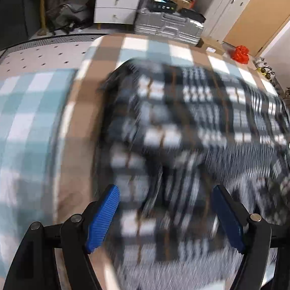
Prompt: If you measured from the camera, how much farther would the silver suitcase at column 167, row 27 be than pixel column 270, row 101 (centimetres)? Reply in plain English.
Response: That's about 53.4 centimeters.

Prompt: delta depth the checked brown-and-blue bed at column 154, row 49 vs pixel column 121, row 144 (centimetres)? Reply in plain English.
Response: By about 11.0 centimeters.

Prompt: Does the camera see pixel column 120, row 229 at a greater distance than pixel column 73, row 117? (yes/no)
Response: No

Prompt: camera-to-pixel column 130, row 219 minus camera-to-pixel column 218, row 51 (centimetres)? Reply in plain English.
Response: About -77.0 centimeters.

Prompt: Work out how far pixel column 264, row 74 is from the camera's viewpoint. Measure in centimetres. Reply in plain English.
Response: Roughly 108.5 centimeters.

